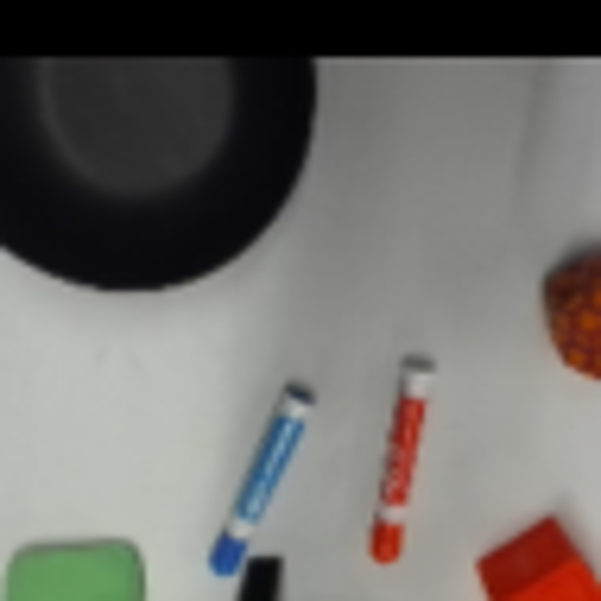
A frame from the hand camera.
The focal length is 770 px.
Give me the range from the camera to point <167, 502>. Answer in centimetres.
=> 44.8 centimetres
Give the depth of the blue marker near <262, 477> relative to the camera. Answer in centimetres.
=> 42.8 centimetres
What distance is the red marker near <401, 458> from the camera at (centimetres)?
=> 42.2 centimetres
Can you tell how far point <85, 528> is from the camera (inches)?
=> 17.8 inches
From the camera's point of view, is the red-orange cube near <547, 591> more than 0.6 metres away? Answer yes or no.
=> no
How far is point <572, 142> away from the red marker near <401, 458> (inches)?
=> 7.3 inches
